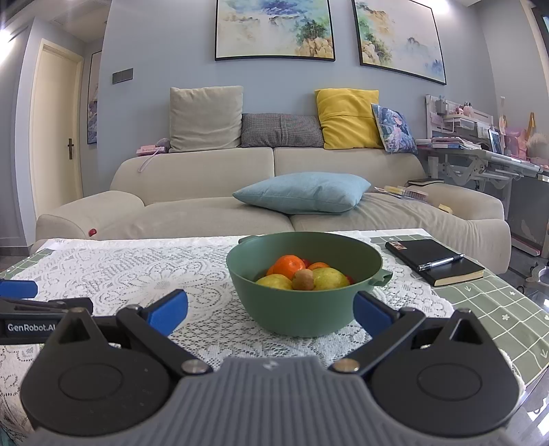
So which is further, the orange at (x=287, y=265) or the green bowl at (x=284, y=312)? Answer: orange
